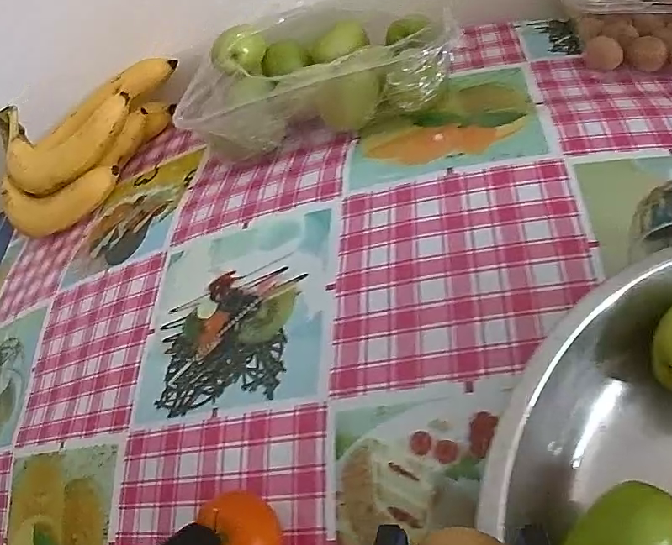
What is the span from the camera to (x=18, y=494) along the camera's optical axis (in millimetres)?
277

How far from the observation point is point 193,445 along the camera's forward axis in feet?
0.78

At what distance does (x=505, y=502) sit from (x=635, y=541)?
0.139ft

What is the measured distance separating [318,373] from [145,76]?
34.3cm

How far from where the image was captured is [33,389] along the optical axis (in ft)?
1.08

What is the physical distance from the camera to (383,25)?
37.8cm

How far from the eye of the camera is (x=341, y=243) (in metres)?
0.28

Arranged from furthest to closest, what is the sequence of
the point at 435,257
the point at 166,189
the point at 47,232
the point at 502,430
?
1. the point at 47,232
2. the point at 166,189
3. the point at 435,257
4. the point at 502,430

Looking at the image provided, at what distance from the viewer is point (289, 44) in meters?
0.39

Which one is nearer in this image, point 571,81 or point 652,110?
point 652,110

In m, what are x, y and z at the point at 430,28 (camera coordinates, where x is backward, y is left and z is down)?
(-0.294, -0.048, -0.155)

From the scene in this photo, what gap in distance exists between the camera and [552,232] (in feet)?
0.76

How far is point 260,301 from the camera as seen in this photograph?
277 mm

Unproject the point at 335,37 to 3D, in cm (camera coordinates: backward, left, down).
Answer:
(-37.1, 1.0, -18.3)

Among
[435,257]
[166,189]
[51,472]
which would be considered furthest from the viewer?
[166,189]

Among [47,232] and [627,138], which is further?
[47,232]

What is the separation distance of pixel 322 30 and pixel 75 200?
25.0 centimetres

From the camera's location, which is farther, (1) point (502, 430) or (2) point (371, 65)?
(2) point (371, 65)

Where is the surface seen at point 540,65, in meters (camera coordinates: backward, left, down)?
(-0.333, -0.134, -0.157)

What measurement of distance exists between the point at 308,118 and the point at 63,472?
0.861ft

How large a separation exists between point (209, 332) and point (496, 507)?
189 mm

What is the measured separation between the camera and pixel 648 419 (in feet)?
0.53

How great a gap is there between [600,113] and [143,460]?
32.2 centimetres
